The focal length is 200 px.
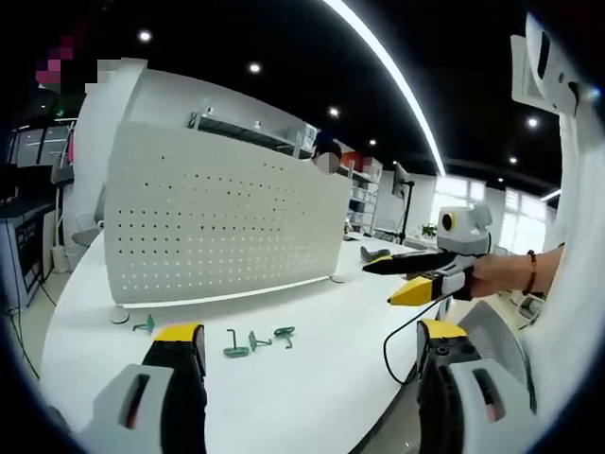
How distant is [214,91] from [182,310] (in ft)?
10.029

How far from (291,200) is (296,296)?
26.8cm

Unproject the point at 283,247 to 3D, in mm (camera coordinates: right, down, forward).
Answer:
(-67, 43, 545)

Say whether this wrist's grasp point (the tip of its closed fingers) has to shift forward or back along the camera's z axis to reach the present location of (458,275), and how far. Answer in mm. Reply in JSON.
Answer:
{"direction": "forward", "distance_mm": 49}

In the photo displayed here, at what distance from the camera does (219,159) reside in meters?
0.364

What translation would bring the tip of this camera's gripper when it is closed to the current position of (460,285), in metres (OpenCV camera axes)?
(0.180, 0.011, 0.051)

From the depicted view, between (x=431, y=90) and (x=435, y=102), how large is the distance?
33.9 cm

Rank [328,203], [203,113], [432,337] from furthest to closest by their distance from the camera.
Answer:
1. [203,113]
2. [328,203]
3. [432,337]

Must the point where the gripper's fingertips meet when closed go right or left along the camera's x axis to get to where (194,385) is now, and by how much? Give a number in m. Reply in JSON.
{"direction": "left", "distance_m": 0.042}

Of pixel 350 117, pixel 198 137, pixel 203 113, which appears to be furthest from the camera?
pixel 350 117

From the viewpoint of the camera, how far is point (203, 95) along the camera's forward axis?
206.4cm

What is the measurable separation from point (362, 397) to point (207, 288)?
1.275 feet

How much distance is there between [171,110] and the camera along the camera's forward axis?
182.4 centimetres

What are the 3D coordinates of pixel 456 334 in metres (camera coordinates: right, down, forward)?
(0.079, 0.055, 0.074)

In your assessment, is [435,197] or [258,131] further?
[435,197]

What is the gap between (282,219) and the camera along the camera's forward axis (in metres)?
0.520

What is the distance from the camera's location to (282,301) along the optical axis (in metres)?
0.500

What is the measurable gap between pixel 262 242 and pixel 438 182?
619.7 centimetres

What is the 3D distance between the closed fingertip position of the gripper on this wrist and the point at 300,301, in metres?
0.417

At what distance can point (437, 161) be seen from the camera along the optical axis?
3826 mm

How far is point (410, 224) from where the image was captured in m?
5.338

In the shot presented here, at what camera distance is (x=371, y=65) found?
6.131ft

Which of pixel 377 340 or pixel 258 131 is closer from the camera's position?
pixel 377 340

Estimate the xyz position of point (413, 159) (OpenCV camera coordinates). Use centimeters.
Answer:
(291.3, -198.6, 468.0)

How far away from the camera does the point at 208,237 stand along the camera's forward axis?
389 mm

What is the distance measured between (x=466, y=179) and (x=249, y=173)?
6.497 m

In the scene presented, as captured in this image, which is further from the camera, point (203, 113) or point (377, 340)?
point (203, 113)
